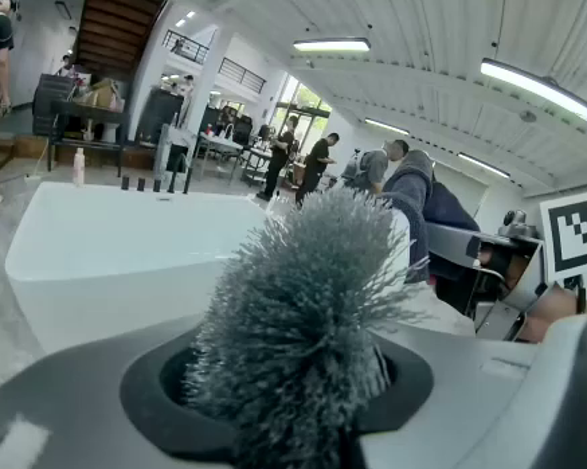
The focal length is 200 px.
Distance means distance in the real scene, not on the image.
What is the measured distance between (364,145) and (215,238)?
17.979 feet

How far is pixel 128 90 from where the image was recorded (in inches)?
90.82

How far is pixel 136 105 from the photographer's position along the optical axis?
2269mm

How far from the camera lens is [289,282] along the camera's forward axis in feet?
0.220

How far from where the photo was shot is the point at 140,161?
8.567 ft

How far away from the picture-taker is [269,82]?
17.035ft

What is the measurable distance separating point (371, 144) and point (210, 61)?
454.6 cm

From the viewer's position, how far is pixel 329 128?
17.131 ft

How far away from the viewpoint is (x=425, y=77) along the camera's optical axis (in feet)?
6.960

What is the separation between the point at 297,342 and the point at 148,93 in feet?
13.023

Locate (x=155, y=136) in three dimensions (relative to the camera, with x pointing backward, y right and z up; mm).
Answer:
(-2653, -2277, 1572)

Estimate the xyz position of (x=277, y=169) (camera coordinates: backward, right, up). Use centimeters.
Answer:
(-356.3, -29.0, 118.0)

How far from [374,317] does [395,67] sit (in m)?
3.644

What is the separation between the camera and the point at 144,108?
2.378m

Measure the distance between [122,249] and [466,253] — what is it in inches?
46.33

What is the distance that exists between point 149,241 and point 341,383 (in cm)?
113.8

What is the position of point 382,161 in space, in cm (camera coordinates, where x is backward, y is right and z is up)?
(-200.5, 96.5, 76.1)

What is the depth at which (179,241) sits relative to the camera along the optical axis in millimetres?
1019
